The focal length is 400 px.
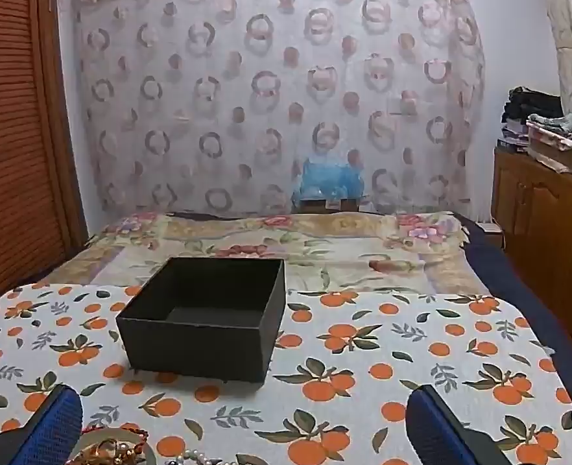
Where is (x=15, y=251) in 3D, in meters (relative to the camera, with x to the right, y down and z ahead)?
(-0.864, 0.041, 1.076)

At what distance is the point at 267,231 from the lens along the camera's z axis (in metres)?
1.49

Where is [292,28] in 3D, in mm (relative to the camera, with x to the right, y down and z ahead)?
(57, -1107, 1972)

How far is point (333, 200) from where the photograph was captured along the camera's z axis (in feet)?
6.79

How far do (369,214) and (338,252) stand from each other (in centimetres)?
31.4

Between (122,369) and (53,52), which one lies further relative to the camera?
(53,52)

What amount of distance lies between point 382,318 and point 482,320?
11.2 cm

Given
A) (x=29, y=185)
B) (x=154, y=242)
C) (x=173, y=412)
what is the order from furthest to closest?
(x=154, y=242), (x=29, y=185), (x=173, y=412)

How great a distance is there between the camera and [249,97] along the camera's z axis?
211.2cm

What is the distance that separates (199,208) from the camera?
7.617 feet

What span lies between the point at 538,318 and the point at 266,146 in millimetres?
1680

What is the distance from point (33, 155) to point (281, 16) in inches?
57.61

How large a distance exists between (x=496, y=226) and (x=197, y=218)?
5.465ft

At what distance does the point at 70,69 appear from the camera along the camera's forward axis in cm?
204.2

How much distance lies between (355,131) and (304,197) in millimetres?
470

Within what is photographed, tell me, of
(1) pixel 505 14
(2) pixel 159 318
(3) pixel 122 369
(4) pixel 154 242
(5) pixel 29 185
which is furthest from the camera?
(1) pixel 505 14

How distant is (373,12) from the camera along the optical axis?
6.234 feet

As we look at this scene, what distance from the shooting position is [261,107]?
2.13 metres

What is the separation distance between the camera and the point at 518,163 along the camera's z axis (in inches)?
71.74

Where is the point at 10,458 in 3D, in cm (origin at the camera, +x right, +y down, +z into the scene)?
(-6.1, 4.9, 6.3)

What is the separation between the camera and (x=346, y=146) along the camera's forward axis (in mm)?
2175

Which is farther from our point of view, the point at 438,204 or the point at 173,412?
the point at 438,204

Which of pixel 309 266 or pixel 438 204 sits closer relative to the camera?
pixel 309 266
